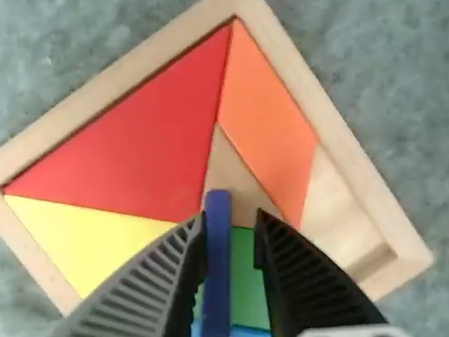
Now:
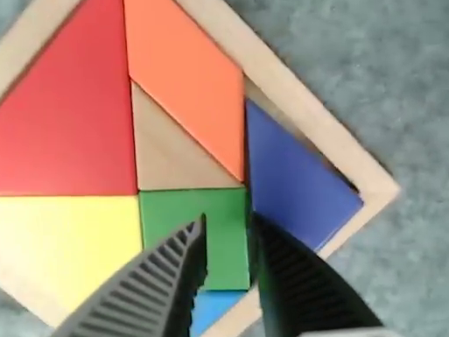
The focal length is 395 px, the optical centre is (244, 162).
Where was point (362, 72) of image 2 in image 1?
[414, 150]
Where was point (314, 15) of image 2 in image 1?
[381, 95]
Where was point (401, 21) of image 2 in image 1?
out of view
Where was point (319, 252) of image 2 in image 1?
hidden
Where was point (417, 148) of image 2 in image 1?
out of view
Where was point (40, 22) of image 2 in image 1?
[147, 59]
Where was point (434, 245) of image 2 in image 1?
out of view
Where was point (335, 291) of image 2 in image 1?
on the gripper
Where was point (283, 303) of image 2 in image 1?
on the gripper
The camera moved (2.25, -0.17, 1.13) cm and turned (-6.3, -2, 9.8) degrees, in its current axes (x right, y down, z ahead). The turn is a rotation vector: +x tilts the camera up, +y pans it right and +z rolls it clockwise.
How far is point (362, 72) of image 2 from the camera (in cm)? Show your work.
Match in image 1: (414, 150)
Lens distortion: small
Without the rotation = (414, 150) rotated by (6.3, 2, -9.8) degrees = (425, 75)
Parallax in x = 425 - 362 = 63 px
Pixels from centre = 425 - 244 = 181 px
Depth = (focal length * move right - pixels from centre * move ahead) / parallax = (395 * 2.25 - 181 * 1.13) / 63 = (888.75 - 204.53) / 63 = 684.22 / 63 = 10.9 cm
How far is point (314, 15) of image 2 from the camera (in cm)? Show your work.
Match in image 1: (381, 95)
Lens distortion: small
Without the rotation = (381, 95) rotated by (6.3, 2, -9.8) degrees = (383, 24)
Parallax in x = 383 - 314 = 69 px
Pixels from centre = 383 - 244 = 139 px
Depth = (focal length * move right - pixels from centre * move ahead) / parallax = (395 * 2.25 - 139 * 1.13) / 69 = (888.75 - 157.07) / 69 = 731.68 / 69 = 10.6 cm
